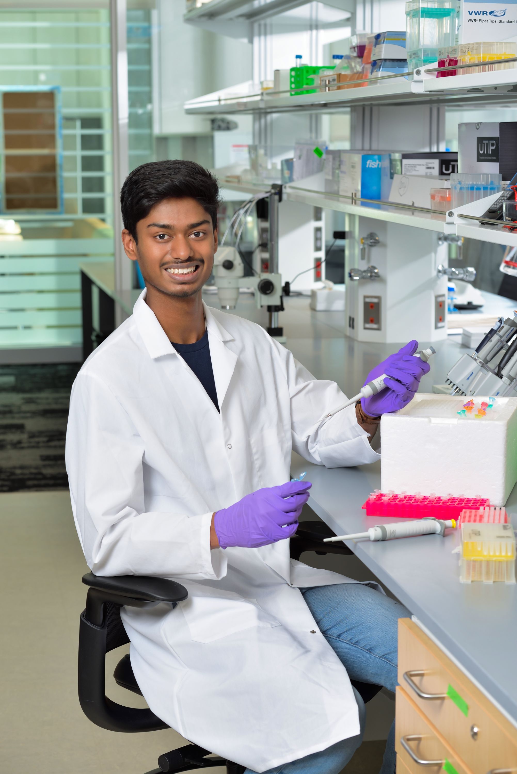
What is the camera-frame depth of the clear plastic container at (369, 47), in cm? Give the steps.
Edges: (370, 33), (366, 64)
Actual size across the view ≈ 6.7 cm
Size in pixels = √((370 − 366)² + (64 − 33)²) = 31 px
Focal length ≈ 1800 px
Depth = focal length × actual size / size in pixels = 1800 × 6.7 / 31 = 389.0 cm
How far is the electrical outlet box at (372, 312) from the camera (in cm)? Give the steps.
Edges: (372, 295), (372, 329)
Actual size across the view ≈ 8.6 cm
Size in pixels = 329 − 295 = 34 px
Depth = focal length × actual size / size in pixels = 1800 × 8.6 / 34 = 455.3 cm
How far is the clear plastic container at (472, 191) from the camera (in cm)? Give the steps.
Edges: (451, 189), (501, 189)
Actual size across the view ≈ 9.8 cm
Size in pixels = 501 − 451 = 50 px
Depth = focal length × actual size / size in pixels = 1800 × 9.8 / 50 = 352.8 cm
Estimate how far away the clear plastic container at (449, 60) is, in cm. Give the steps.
Edges: (448, 46), (446, 76)
Actual size across the view ≈ 5.7 cm
Size in pixels = √((448 − 446)² + (76 − 46)²) = 30 px
Depth = focal length × actual size / size in pixels = 1800 × 5.7 / 30 = 342.0 cm
